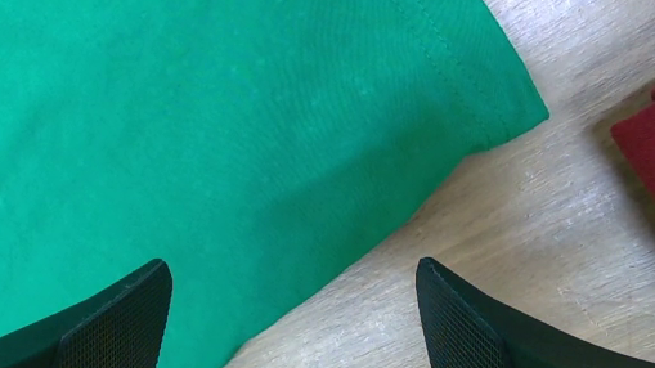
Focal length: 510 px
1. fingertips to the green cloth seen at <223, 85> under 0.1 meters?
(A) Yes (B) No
A
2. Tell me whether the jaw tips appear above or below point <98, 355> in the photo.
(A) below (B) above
B
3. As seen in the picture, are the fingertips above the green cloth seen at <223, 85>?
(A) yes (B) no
B
